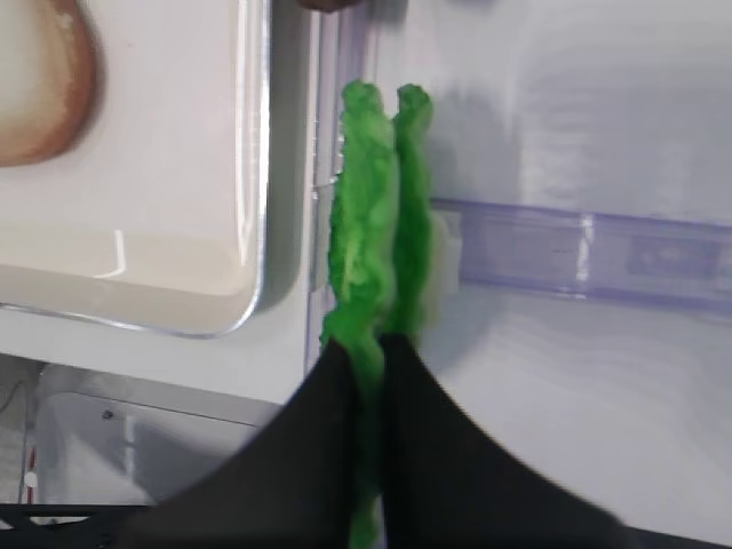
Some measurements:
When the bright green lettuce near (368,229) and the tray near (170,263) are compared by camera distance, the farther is the tray.
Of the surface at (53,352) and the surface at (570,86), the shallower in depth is the surface at (570,86).
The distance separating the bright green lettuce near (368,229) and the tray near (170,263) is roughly 17.2 centimetres.
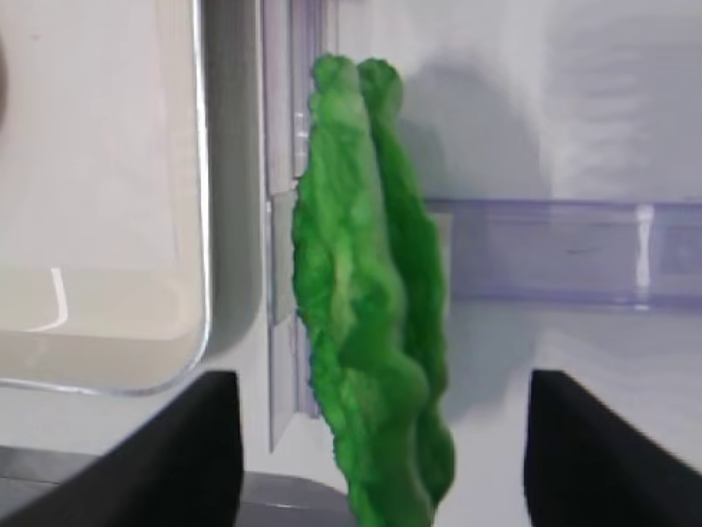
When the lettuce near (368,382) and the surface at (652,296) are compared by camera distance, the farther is the surface at (652,296).
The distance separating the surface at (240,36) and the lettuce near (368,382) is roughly 15.3 centimetres.
